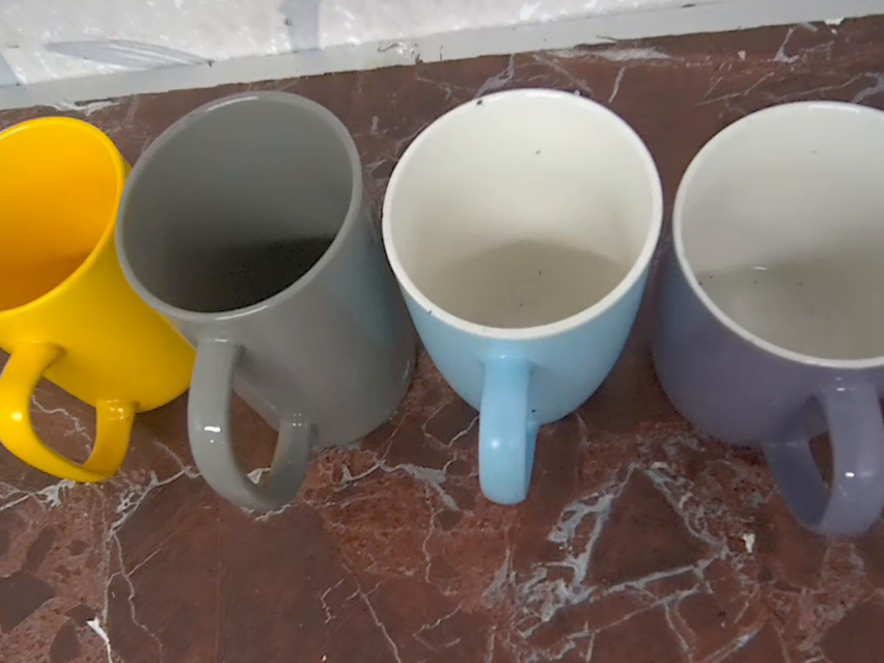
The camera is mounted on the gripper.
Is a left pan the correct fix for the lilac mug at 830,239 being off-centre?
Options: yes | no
no
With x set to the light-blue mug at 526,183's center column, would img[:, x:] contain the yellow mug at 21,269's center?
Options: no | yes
no
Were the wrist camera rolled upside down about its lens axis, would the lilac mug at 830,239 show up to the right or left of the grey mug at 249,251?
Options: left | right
left
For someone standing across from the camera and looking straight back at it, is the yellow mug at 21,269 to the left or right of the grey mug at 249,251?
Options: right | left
right
